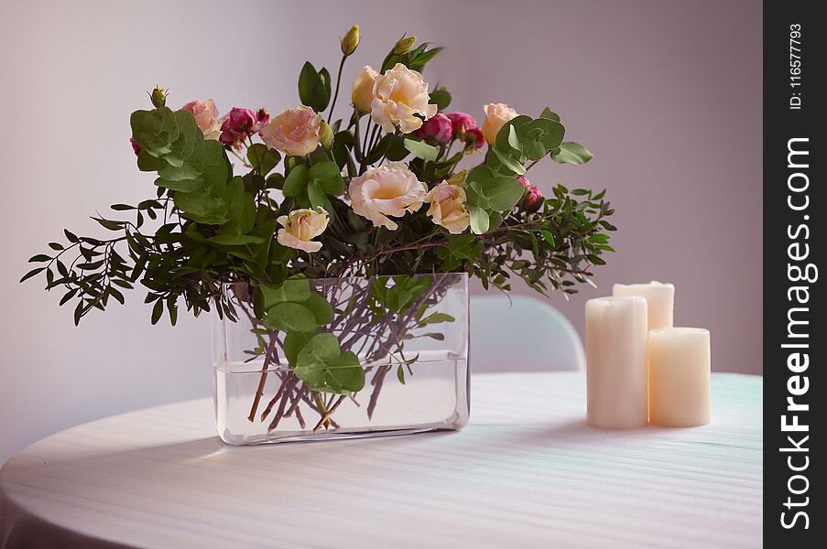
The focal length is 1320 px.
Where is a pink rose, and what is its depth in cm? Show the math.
Location: (386, 194)
Edges: (351, 200), (426, 187)
Span in pixels = √((426 − 351)² + (200 − 187)²) = 76 px
Actual span ≈ 6.6 cm
Distance from the camera = focal length × actual span / span in pixels = 1320 × 6.6 / 76 = 114.6 cm
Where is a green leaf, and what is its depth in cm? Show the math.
Location: (329, 366)
Edges: (300, 350), (363, 386)
Span in pixels = √((363 − 300)² + (386 − 350)²) = 73 px
Actual span ≈ 6.6 cm
Distance from the camera = focal length × actual span / span in pixels = 1320 × 6.6 / 73 = 119.3 cm
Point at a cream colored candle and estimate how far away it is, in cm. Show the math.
Location: (616, 362)
Edges: (616, 297), (616, 428)
Span in pixels = 428 − 297 = 131 px
Actual span ≈ 12.9 cm
Distance from the camera = focal length × actual span / span in pixels = 1320 × 12.9 / 131 = 130.0 cm
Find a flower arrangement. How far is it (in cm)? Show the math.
Location: (334, 222)
Edges: (32, 259), (600, 195)
Span in pixels = √((600 − 32)² + (259 − 195)²) = 572 px
Actual span ≈ 52.0 cm
Distance from the camera = focal length × actual span / span in pixels = 1320 × 52.0 / 572 = 120.0 cm
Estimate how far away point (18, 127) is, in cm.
163.9
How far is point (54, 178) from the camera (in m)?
1.688
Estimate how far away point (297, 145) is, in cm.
114.9
